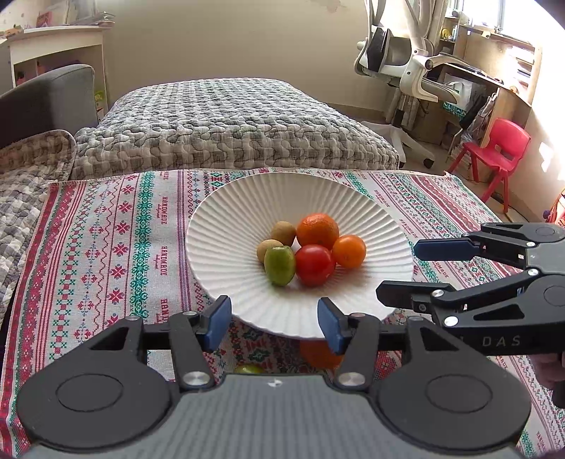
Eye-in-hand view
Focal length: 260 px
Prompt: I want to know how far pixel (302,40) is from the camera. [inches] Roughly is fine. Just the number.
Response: 57

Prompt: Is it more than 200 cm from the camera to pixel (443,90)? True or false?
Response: false

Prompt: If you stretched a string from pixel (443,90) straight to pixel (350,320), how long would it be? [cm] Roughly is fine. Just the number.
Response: 144

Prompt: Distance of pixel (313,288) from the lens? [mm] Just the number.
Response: 233

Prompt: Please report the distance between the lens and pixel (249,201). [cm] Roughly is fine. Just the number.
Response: 29

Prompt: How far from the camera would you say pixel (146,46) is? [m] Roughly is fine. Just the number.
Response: 1.21

